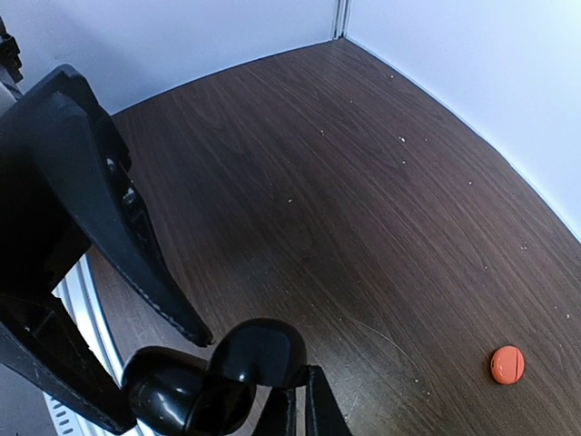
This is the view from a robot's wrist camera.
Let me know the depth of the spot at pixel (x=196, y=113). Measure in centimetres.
51.4 centimeters
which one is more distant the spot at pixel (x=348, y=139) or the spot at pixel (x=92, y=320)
The spot at pixel (x=348, y=139)
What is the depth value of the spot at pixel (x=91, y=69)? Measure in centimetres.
46.4 centimeters
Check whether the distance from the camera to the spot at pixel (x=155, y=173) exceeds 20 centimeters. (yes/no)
Yes
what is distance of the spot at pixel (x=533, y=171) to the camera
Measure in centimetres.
47.6 centimeters
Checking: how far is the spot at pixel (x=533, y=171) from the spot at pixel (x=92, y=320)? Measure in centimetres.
77.0 centimeters
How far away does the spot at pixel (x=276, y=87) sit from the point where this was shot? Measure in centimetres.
56.7 centimeters
